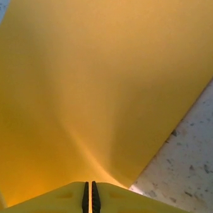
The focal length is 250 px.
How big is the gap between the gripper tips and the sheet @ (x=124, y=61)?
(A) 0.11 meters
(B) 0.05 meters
(B)
